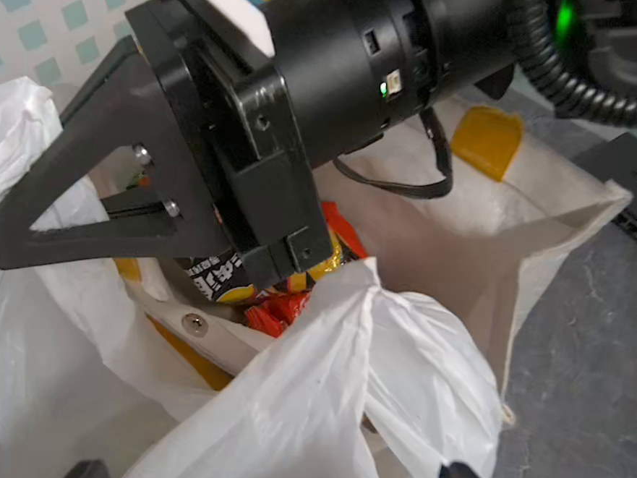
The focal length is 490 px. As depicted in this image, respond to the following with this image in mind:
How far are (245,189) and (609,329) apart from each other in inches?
18.89

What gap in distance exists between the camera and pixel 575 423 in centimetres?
44.7

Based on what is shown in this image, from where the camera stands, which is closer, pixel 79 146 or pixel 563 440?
pixel 79 146

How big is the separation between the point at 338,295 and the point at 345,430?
0.114 ft

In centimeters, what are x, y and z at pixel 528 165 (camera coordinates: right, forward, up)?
(12.3, 30.4, 4.2)

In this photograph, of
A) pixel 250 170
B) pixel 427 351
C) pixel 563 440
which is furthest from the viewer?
pixel 563 440

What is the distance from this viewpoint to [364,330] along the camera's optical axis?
14.0cm

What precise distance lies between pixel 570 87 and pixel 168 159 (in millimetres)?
120

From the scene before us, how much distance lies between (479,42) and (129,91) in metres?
0.11

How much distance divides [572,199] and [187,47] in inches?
9.25

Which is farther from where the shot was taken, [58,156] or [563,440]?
[563,440]

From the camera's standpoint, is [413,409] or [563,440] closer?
[413,409]

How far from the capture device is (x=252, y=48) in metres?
0.13

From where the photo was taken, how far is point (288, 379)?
0.14m

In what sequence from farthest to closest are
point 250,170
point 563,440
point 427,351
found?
point 563,440 → point 427,351 → point 250,170

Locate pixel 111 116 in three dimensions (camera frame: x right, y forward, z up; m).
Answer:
(-0.059, 0.130, 0.033)

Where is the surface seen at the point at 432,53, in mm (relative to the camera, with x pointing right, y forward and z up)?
(35, 157, 56)

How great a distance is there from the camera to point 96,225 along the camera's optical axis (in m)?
0.16

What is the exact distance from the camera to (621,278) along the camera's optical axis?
529mm

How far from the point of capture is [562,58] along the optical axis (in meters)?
0.15

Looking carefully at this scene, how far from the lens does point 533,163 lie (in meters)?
0.30

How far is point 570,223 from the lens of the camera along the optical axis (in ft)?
0.95

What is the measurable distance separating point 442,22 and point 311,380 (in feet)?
0.36
